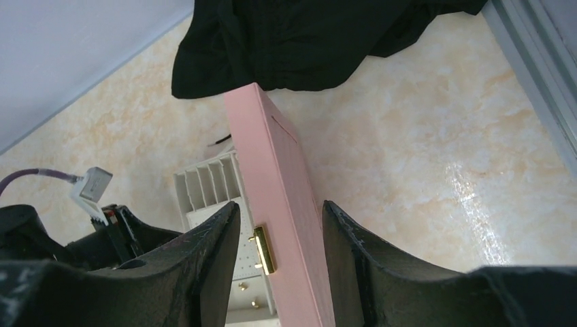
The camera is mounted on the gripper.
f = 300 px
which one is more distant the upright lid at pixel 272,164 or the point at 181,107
The point at 181,107.
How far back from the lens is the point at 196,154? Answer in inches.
20.4 inches.
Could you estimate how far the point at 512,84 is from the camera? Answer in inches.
13.9 inches.
